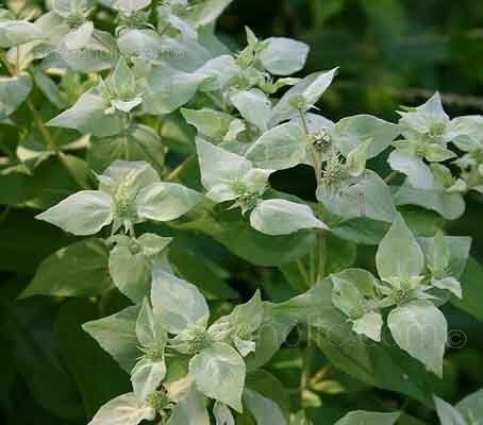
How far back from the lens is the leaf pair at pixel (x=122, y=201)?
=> 52.0 cm or so.
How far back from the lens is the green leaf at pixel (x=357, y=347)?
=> 53.7 cm or so.
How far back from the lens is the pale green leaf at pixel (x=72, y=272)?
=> 55.3 cm or so.
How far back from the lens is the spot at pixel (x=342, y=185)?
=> 51.7 cm or so.
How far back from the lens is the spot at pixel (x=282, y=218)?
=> 50.7 cm or so.
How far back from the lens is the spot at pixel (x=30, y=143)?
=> 60.9 cm or so.
